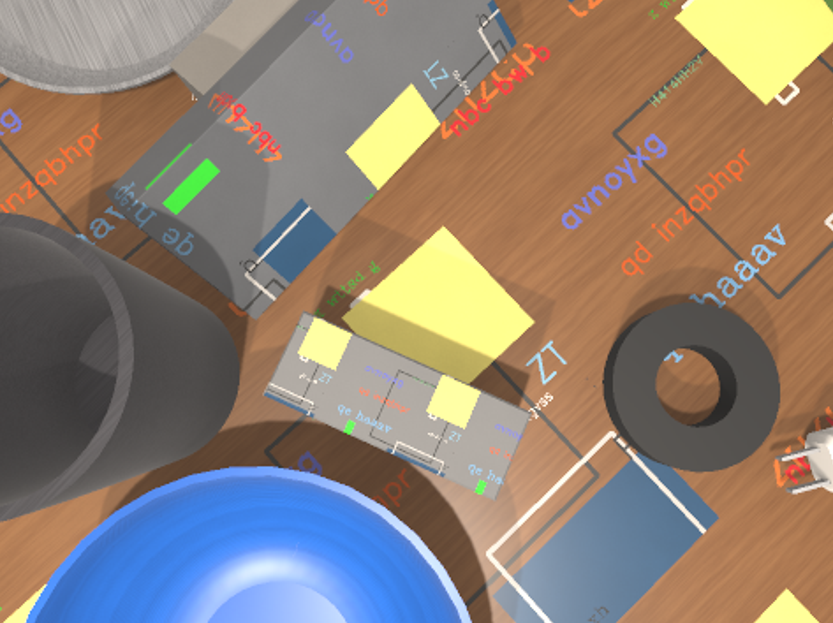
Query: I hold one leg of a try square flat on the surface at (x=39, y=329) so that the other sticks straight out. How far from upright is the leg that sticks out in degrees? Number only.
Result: 88
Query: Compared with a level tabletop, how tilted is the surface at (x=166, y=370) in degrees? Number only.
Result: 88
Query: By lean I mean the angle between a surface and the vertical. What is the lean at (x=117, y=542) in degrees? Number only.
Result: 21
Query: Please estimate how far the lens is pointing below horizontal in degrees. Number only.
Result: 83
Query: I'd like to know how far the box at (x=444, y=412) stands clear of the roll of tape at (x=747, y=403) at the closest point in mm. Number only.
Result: 36
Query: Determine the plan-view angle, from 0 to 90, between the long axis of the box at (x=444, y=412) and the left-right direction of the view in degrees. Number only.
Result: 24
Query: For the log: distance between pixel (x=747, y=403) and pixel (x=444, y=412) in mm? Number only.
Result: 123
